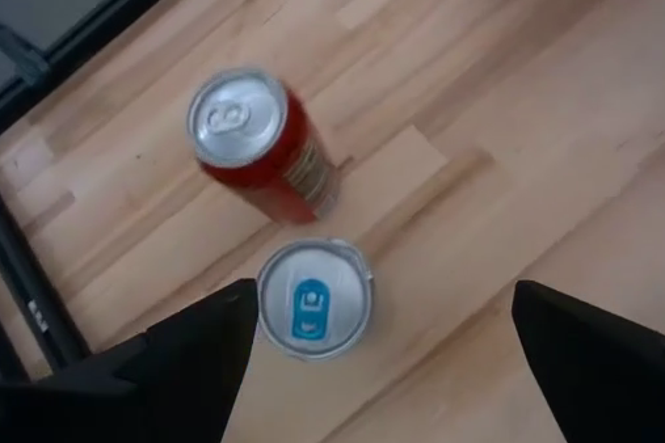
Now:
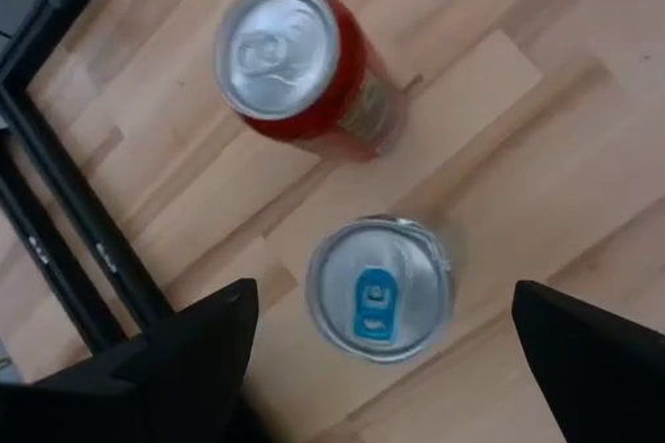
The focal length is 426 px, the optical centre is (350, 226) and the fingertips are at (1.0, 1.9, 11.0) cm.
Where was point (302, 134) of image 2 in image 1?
[253, 183]
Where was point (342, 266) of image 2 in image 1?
[284, 278]
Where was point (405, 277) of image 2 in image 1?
[336, 286]
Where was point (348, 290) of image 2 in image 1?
[288, 297]
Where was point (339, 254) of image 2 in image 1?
[281, 270]
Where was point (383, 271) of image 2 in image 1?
[319, 281]
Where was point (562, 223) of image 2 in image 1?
[467, 277]
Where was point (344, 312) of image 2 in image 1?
[283, 316]
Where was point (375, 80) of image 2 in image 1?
[316, 147]
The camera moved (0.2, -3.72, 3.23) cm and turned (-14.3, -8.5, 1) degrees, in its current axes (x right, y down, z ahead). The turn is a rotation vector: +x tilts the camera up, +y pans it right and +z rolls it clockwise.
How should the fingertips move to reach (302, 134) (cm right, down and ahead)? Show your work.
In image 1: (253, 183)
Lens distortion: small
With the camera's turn undone = (253, 183) rotated by (14.3, 8.5, -1) degrees = (313, 74)
Parallax in y = 74 − 134 = -60 px
Pixels from centre = 74 − 226 = -152 px
Depth = (focal length × move down − pixels from centre × move ahead) / parallax = (426 × (-3.72) − (-152) × 3.23) / (-60) = (-1584.72 − (-490.96)) / (-60) = -1093.76 / (-60) = 18.2 cm
Right of the camera = (x − centre x) × depth / focal length = (302 − 350) × 18.2 / 426 = -2.1 cm
Down from the camera = (y − centre y) × depth / focal length = (134 − 226) × 18.2 / 426 = -3.9 cm
Offset = (right, down, depth) − fingertips = (-2.1, -3.9, 18.2) − (1.0, 1.9, 11.0) = (-3.1, -5.8, 7.2) cm
Would closing now pinch that exact spot? no
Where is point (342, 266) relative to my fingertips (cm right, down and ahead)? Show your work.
In image 1: (284, 278)
Lens distortion: small
With the camera's turn undone = (284, 278) rotated by (14.3, 8.5, -1) degrees = (348, 172)
Parallax in y = 172 − 266 = -94 px
Pixels from centre = 172 − 226 = -54 px
Depth = (focal length × move down − pixels from centre × move ahead) / parallax = (426 × (-3.72) − (-54) × 3.23) / (-94) = (-1584.72 − (-174.42)) / (-94) = -1410.3 / (-94) = 15.0 cm
Right of the camera = (x − centre x) × depth / focal length = (342 − 350) × 15.0 / 426 = -0.3 cm
Down from the camera = (y − centre y) × depth / focal length = (266 − 226) × 15.0 / 426 = 1.4 cm
Offset = (right, down, depth) − fingertips = (-0.3, 1.4, 15.0) − (1.0, 1.9, 11.0) = (-1.3, -0.5, 4.0) cm
Would closing now pinch that exact spot? no
